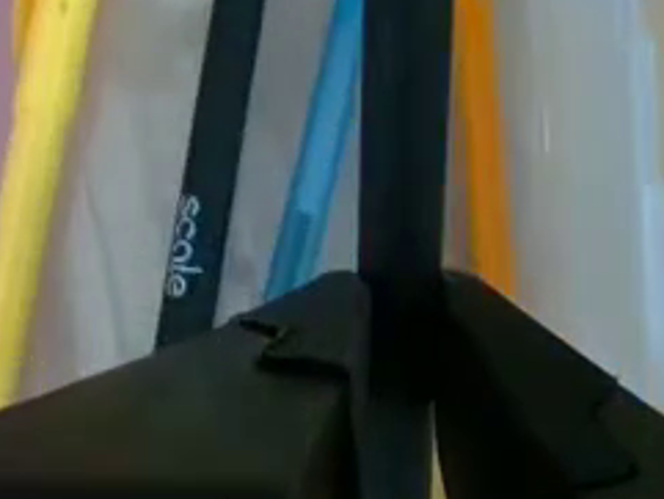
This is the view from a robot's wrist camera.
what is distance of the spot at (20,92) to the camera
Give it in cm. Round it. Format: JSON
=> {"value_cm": 17}
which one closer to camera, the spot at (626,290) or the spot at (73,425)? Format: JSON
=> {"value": "spot at (73,425)"}
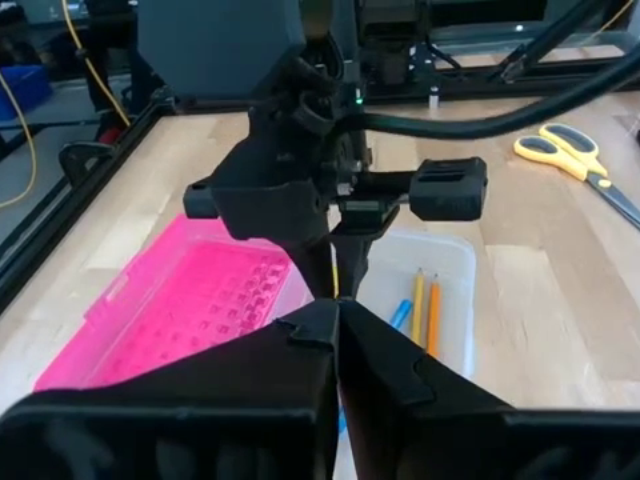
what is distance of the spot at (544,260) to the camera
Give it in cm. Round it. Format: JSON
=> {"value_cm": 37}
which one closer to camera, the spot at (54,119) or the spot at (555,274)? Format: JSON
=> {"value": "spot at (555,274)"}
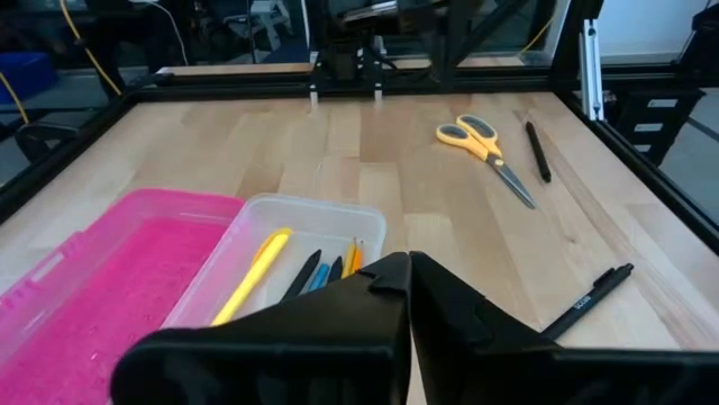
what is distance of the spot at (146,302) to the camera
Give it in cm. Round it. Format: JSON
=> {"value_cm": 30}
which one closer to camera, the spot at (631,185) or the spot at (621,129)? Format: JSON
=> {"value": "spot at (631,185)"}
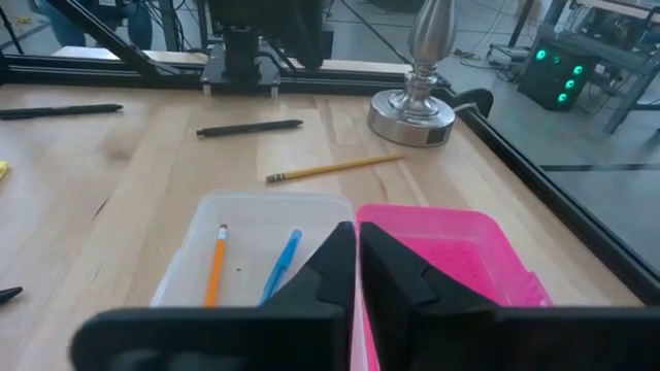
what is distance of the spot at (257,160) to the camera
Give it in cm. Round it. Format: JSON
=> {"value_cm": 41}
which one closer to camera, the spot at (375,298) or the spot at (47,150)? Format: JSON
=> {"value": "spot at (375,298)"}
